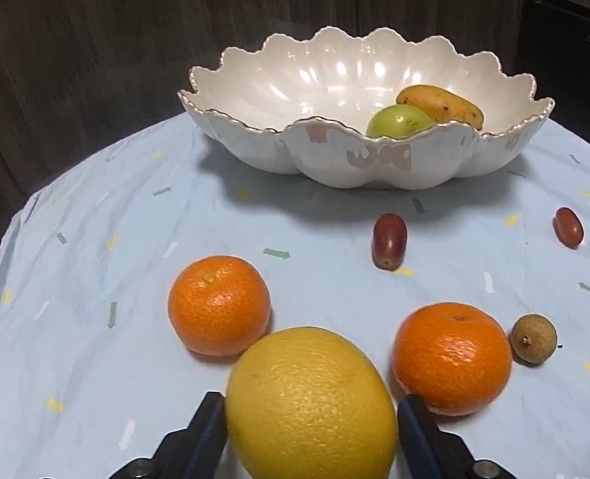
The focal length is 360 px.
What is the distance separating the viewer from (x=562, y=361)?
12.7 cm

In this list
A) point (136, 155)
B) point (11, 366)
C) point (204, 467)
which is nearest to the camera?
point (204, 467)

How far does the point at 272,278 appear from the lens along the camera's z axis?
185mm

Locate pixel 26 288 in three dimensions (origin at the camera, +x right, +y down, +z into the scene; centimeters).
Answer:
(-19.1, 2.4, 19.9)

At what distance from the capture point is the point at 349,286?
0.176 metres

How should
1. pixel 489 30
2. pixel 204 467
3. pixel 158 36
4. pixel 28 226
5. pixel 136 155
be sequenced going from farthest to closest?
pixel 489 30
pixel 158 36
pixel 136 155
pixel 28 226
pixel 204 467

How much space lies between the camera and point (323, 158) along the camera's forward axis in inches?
7.03

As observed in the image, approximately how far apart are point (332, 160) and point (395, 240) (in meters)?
0.052

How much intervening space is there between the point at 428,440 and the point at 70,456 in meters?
0.151

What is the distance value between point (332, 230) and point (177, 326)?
10.6cm

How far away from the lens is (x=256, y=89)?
0.322 m

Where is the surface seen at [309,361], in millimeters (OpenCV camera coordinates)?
(4, 34, 95)

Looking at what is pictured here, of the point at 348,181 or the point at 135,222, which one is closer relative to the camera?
the point at 348,181

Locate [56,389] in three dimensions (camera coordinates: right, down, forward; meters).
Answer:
(-0.125, 0.070, 0.141)

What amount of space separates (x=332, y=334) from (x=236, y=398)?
0.036 metres

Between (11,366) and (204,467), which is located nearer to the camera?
(204,467)

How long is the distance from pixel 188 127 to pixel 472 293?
0.991ft

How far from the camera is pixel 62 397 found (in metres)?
0.138

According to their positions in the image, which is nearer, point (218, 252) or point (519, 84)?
point (218, 252)

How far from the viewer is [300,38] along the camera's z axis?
1.650ft

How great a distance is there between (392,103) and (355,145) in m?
0.202

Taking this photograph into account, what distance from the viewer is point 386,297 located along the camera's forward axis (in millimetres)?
168

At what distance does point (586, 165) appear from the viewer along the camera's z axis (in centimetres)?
24.2
